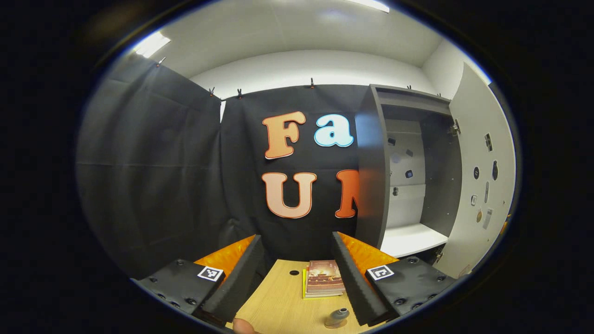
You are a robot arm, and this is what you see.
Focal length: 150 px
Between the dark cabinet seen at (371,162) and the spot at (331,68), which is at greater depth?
the spot at (331,68)

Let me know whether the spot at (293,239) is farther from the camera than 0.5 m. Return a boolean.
true

